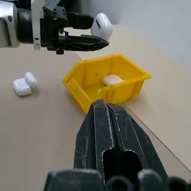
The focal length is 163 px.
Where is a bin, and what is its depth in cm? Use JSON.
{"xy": [106, 81], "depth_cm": 42.1}
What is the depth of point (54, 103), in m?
0.363
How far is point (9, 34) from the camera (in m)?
0.239
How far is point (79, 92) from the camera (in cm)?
34.3
